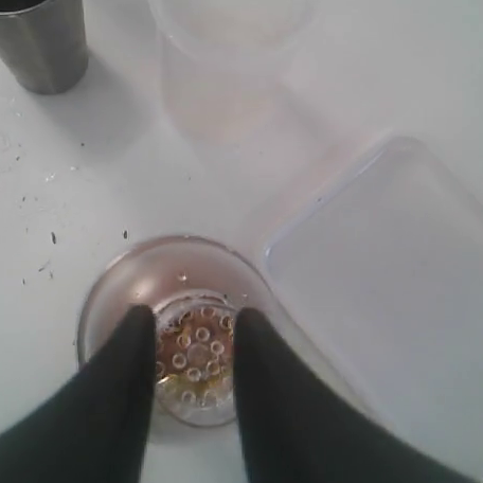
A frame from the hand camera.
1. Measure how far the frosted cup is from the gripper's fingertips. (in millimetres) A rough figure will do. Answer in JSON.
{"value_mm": 235}
